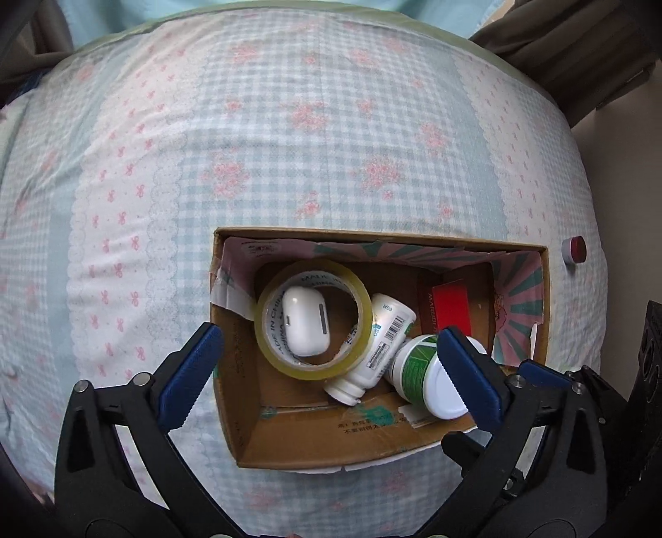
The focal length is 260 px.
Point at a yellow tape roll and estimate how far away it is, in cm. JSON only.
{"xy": [311, 273], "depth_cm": 20.4}
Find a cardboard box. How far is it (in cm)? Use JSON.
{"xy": [279, 421], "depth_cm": 19.6}
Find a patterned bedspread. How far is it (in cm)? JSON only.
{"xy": [178, 129], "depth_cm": 24.0}
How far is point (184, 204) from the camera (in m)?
0.234
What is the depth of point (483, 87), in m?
0.348
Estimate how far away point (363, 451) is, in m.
0.151
